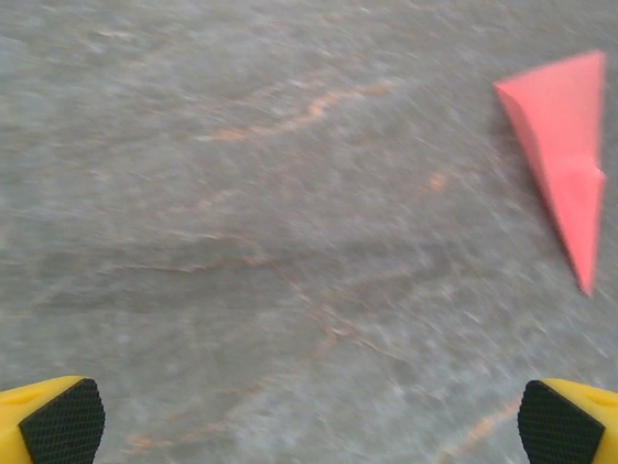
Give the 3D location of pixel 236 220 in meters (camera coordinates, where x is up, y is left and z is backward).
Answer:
(0.007, 0.049, -0.293)

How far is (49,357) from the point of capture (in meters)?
0.23

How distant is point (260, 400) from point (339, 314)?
2.83 inches

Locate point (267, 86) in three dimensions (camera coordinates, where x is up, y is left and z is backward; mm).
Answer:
(118, 34, -352)

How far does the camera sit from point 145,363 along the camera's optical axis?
241 mm

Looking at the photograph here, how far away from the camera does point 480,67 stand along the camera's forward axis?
1.379ft

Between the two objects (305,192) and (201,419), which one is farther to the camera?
(305,192)

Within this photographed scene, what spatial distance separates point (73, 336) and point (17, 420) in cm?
19.1

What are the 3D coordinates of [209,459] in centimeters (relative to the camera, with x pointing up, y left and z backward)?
(-12.0, 5.3, -22.6)

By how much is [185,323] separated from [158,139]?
0.446 feet

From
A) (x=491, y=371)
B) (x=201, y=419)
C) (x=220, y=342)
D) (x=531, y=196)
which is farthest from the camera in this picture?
(x=531, y=196)

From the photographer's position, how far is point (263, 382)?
9.82 inches

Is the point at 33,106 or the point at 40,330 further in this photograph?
the point at 33,106

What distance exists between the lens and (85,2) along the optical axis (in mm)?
354

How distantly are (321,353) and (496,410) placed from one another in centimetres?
11.7

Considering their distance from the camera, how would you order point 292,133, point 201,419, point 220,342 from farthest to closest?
point 292,133
point 220,342
point 201,419

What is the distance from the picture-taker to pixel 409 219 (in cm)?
32.2

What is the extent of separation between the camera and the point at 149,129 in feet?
1.02

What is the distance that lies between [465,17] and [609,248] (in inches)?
10.68

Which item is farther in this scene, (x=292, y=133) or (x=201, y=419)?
(x=292, y=133)

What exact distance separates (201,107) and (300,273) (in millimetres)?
151

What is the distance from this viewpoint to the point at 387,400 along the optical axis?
0.26 meters

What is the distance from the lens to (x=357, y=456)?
24.2cm
